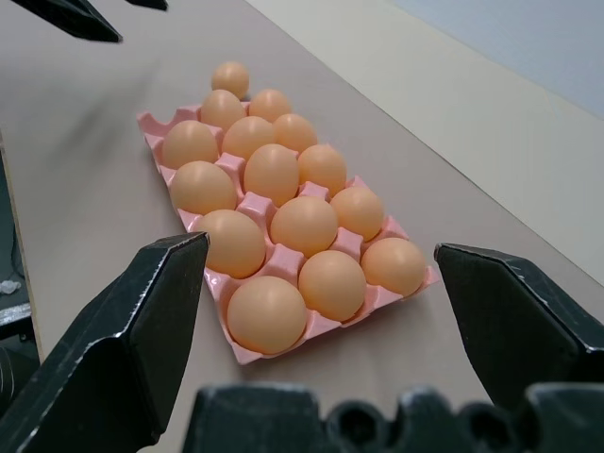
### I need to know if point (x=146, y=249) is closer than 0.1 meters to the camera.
yes

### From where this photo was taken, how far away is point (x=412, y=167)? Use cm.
about 37.5 centimeters

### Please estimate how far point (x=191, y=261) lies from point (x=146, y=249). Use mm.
about 14 millimeters

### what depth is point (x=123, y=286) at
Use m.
about 0.065 meters

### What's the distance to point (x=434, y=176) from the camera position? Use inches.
about 14.5 inches

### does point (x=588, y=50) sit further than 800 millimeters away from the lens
no

